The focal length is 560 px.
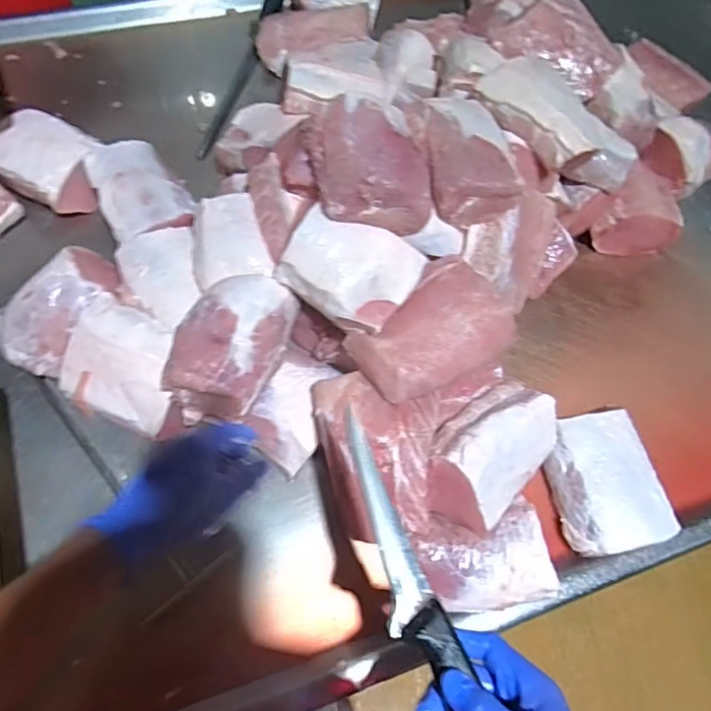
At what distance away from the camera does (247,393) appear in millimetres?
597

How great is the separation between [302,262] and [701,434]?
599 mm

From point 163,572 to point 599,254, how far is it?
28.82 inches

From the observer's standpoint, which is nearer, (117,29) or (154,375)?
(154,375)

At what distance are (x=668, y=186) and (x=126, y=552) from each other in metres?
0.847

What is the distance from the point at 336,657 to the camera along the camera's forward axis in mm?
582

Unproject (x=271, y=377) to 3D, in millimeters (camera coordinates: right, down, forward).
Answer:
(-98, 26, 647)

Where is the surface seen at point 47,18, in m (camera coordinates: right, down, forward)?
(-0.539, -0.590, 0.974)

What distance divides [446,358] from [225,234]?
0.314m

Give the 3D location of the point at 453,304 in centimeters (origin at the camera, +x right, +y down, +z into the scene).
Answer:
(10.8, -5.6, 61.1)

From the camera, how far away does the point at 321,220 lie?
2.031 ft

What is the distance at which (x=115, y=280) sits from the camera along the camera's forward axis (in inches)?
28.24

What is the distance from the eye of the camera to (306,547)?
2.051 feet

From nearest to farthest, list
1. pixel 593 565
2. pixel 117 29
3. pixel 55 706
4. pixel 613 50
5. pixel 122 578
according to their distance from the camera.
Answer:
pixel 122 578 < pixel 55 706 < pixel 593 565 < pixel 613 50 < pixel 117 29

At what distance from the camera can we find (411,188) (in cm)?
60.4

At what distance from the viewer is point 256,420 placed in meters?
0.628

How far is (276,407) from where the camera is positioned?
0.636m

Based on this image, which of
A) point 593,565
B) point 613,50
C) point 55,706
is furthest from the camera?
point 613,50

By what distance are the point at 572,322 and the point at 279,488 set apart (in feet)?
1.542

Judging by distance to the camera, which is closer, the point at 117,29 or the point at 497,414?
the point at 497,414

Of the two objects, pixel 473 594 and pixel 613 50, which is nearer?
pixel 473 594

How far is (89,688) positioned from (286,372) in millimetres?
372

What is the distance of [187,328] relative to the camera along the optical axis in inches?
23.90
